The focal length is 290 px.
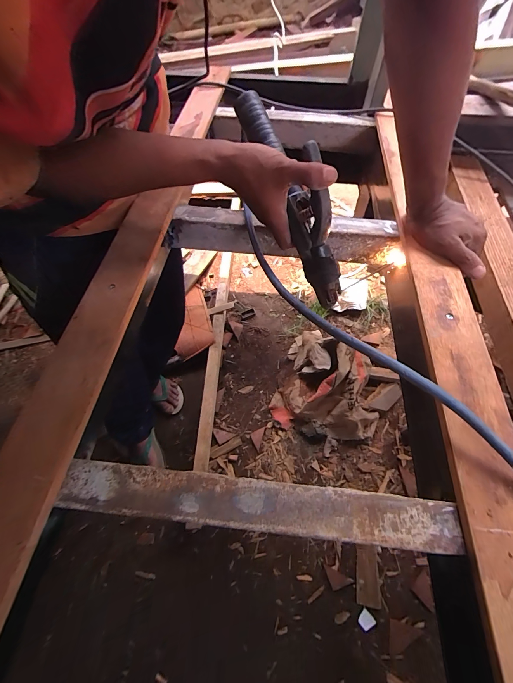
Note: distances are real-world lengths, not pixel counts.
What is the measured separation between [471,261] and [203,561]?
0.951m

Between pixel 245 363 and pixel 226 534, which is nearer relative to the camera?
pixel 226 534

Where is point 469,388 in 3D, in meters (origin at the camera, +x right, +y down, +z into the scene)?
(0.219, 0.049, 0.302)

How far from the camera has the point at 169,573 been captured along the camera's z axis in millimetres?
803

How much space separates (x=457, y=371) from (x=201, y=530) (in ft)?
2.764

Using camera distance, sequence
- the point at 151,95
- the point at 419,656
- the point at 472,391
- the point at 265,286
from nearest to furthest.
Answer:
the point at 472,391, the point at 151,95, the point at 419,656, the point at 265,286

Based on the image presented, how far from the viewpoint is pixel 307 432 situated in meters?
0.939

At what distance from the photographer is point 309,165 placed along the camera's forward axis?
321 millimetres

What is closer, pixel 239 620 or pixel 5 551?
pixel 5 551

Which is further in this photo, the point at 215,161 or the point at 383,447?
the point at 383,447

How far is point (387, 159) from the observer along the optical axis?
0.527 metres

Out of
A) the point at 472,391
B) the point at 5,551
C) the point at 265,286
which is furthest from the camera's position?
the point at 265,286

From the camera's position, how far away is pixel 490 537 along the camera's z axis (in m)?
0.236

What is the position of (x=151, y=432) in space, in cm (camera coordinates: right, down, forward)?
(-34.2, 29.7, 95.0)

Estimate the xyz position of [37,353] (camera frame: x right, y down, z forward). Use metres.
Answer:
(-0.836, 0.045, 1.118)

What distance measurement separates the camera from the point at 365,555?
797mm

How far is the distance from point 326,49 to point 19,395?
2728 millimetres

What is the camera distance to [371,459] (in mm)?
919

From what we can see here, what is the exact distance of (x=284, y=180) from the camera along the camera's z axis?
33.1 centimetres

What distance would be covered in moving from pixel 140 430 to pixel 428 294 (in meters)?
0.877

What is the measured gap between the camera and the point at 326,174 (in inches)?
12.70

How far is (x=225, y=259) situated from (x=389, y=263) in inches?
34.73

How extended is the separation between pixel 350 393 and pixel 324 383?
79 mm
